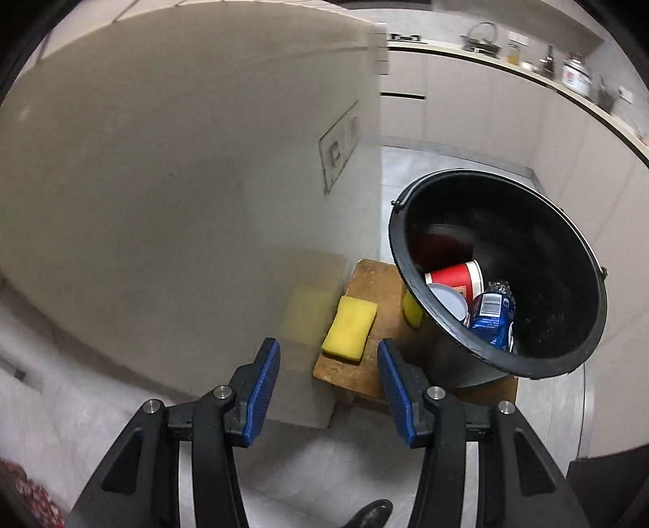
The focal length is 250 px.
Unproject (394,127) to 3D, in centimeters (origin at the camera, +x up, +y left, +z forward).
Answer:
(102.7, -46.5, 141.7)

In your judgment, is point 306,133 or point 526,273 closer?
point 306,133

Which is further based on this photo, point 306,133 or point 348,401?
point 348,401

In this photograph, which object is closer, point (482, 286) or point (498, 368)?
point (498, 368)

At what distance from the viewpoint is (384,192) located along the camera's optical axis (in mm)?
1264

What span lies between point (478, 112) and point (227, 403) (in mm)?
1763

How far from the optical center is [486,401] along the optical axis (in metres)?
0.290

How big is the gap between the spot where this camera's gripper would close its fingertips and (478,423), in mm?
86

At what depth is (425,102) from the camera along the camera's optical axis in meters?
1.175

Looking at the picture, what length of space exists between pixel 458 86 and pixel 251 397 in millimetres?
1705

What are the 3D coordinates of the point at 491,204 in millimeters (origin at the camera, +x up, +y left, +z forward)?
(92, -203, 248)

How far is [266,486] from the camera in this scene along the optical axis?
568 mm

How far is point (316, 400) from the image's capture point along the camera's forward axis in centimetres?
45.1

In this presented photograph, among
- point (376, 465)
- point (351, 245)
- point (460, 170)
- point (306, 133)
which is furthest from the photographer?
point (376, 465)

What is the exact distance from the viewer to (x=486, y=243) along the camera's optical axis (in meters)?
0.287

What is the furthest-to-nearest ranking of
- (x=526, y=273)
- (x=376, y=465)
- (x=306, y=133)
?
1. (x=376, y=465)
2. (x=526, y=273)
3. (x=306, y=133)

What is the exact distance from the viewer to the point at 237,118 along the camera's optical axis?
0.110 m

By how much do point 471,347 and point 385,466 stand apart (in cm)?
68.5

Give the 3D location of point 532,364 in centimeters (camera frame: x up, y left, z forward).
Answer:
(-5.2, -12.6, 10.6)

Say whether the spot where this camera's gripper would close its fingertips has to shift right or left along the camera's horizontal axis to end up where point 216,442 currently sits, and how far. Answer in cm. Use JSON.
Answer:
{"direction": "left", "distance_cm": 2.9}

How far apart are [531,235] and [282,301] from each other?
1.017 ft

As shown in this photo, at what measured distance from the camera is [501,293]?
0.253 m

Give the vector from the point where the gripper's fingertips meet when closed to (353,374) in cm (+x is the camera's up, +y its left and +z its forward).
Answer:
(-10.5, -3.9, 22.1)

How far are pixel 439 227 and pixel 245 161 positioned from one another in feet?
0.784

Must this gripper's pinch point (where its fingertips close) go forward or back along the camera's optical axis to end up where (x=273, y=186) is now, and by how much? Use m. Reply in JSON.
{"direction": "forward", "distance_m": 0.040}

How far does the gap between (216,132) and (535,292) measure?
37.0cm

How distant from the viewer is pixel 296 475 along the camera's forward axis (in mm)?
587
